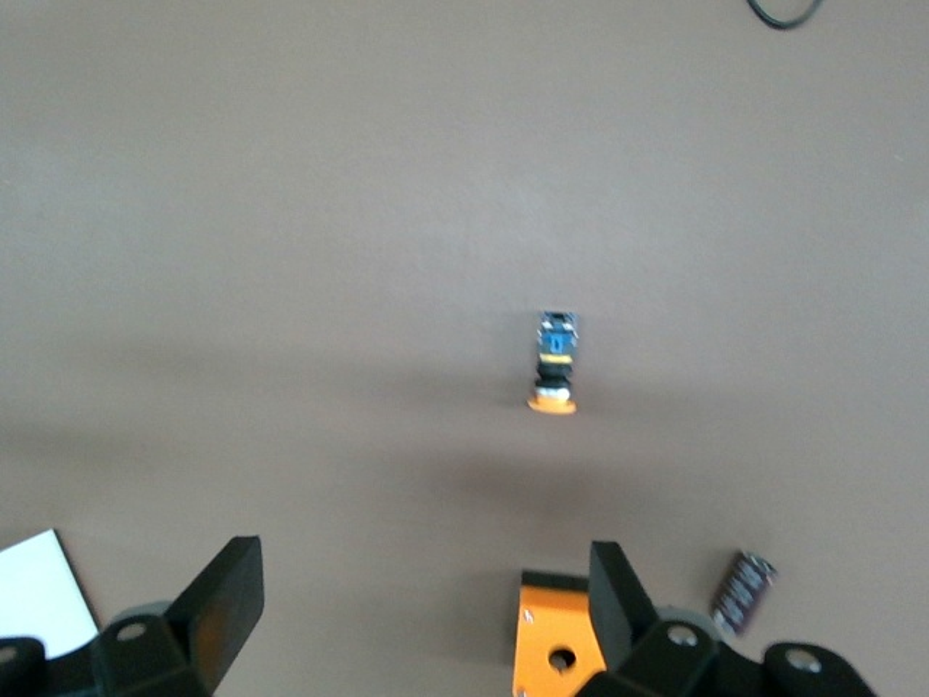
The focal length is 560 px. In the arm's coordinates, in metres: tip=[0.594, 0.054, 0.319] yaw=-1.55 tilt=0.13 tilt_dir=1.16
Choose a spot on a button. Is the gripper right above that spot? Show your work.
Button: pixel (552, 366)
Going straight down, the gripper lands at: (497, 397)
Offset right in the image ≈ 0.046 m
Offset up in the image ≈ 0.029 m
Image right, in the arm's axes = (cos(yaw), sin(yaw)) = (cos(-1.55), sin(-1.55)) = (0.021, -1.000)
Image up, in the arm's axes = (-sin(yaw), cos(yaw)) = (1.000, 0.021)
Move = offset right * image right + offset up * image up = 0.046 * (0.021, -1.000) + 0.029 * (1.000, 0.021) = (0.030, -0.045) m
Target = tip + move = (0.594, 0.054) + (0.030, -0.045) = (0.624, 0.009) m
Length of the move = sqrt(0.030^2 + (-0.045)^2) = 0.054 m
Lined up (within 0.02 m)? 0.054 >= 0.02, so no
